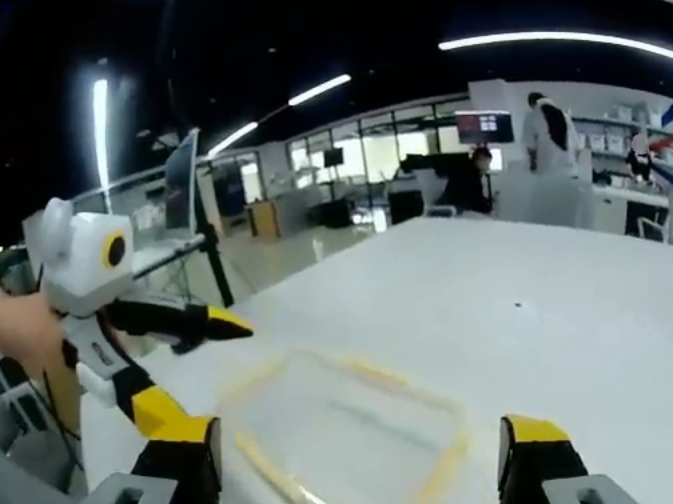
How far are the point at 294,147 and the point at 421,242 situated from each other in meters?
5.163

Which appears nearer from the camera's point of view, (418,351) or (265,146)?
(418,351)

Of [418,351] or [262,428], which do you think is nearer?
[262,428]

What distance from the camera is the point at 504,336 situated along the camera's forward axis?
30.6cm

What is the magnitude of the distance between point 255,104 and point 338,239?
2940 millimetres

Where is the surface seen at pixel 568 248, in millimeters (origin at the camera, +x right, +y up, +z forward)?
(581, 30, 542)

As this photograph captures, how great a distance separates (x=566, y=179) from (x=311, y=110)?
4.660 m

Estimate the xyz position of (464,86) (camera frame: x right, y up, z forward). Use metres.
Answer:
(2.283, 3.232, 4.281)

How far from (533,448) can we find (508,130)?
3562 mm

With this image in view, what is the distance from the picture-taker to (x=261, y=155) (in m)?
5.403

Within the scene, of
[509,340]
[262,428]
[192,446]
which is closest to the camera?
[192,446]

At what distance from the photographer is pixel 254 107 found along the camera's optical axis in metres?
4.537

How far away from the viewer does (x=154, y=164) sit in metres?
4.608

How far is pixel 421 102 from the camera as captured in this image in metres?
4.540

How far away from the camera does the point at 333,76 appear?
4.086m

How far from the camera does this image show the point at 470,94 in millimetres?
4280

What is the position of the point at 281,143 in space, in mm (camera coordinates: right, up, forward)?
(-1133, 2221, 5379)

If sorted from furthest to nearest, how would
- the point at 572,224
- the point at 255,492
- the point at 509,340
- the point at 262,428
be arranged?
1. the point at 572,224
2. the point at 509,340
3. the point at 262,428
4. the point at 255,492

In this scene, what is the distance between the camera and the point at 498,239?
688 millimetres

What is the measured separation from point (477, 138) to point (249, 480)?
3519 mm

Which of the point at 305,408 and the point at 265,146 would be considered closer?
the point at 305,408

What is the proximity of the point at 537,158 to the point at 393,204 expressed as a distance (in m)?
2.446

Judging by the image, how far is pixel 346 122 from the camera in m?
4.964
